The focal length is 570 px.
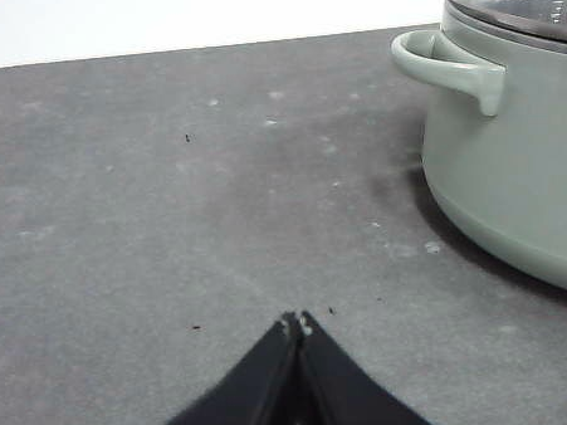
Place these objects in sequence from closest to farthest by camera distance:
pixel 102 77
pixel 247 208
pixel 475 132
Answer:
pixel 475 132 → pixel 247 208 → pixel 102 77

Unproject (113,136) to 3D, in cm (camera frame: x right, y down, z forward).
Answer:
(-15.5, -7.0, 52.6)

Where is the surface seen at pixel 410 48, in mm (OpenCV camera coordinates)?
(70, -91, 315)

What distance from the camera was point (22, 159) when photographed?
1.621ft

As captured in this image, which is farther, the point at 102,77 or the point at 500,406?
the point at 102,77

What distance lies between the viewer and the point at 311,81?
2.056 ft

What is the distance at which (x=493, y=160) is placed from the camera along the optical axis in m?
0.289

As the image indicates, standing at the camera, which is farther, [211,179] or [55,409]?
[211,179]

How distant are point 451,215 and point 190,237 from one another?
0.550 feet

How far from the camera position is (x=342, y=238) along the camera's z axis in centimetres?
36.9

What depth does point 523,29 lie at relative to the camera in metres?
0.256

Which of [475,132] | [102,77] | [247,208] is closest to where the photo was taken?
[475,132]

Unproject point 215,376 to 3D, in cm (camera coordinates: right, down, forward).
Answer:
(-3.3, 7.9, 27.6)

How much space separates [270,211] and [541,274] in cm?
18.0

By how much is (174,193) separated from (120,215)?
4.5 cm

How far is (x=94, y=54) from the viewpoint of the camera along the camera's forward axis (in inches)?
29.25

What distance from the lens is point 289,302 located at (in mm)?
319

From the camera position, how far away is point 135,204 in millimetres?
419

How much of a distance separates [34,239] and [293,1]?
513 millimetres

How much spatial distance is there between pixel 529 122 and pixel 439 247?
0.112 m

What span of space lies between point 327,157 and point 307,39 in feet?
1.149

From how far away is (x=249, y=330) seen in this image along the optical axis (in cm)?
30.2
